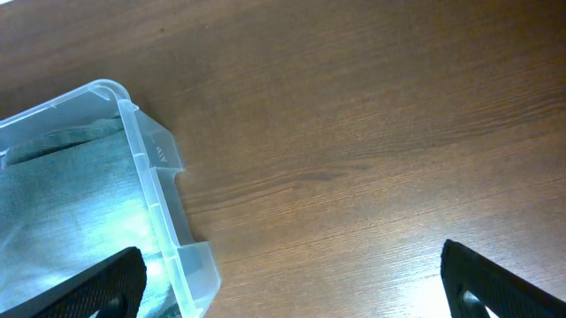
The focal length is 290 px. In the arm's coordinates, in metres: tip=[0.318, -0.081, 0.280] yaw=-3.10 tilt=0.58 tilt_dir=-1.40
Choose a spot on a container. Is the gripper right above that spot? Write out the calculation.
Container: at (91, 102)
Going straight down, the gripper lands at: (298, 215)
Gap right in the image ≈ -0.219 m
Gap up in the image ≈ 0.121 m
Image right, in the arm's axes = (cos(yaw), sin(yaw)) = (cos(-3.10), sin(-3.10)) = (-0.999, -0.042)
Image up, in the arm's axes = (-sin(yaw), cos(yaw)) = (0.042, -0.999)
Move = gap right × image right + gap up × image up = -0.219 × (-0.999, -0.042) + 0.121 × (0.042, -0.999) = (0.224, -0.112) m
Goal = tip + move = (0.318, -0.081) + (0.224, -0.112) = (0.542, -0.193) m
Distance to move = √(0.224² + (-0.112)²) = 0.250 m
Lined up (within 0.02 m)? 0.250 ≥ 0.02, so no
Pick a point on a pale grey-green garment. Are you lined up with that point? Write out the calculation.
Pale grey-green garment: at (75, 217)
Going straight down, the gripper lands at: (298, 215)
Gap right in the image ≈ -0.295 m
Gap up in the image ≈ -0.006 m
Image right, in the arm's axes = (cos(yaw), sin(yaw)) = (cos(-3.10), sin(-3.10)) = (-0.999, -0.042)
Image up, in the arm's axes = (-sin(yaw), cos(yaw)) = (0.042, -0.999)
Move = gap right × image right + gap up × image up = -0.295 × (-0.999, -0.042) + (-0.006) × (0.042, -0.999) = (0.294, 0.018) m
Goal = tip + move = (0.318, -0.081) + (0.294, 0.018) = (0.612, -0.063) m
Distance to move = √(0.294² + 0.018²) = 0.295 m
Lined up (within 0.02 m)? 0.295 ≥ 0.02, so no
